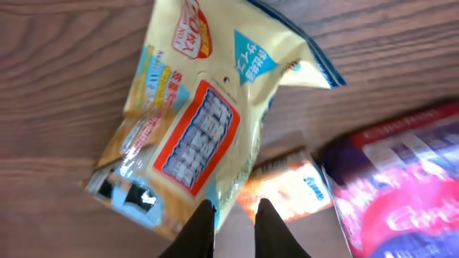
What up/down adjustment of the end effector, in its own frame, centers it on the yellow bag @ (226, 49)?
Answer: 5.4 centimeters up
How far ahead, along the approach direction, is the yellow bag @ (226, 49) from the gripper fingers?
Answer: Approx. 7.2 centimeters
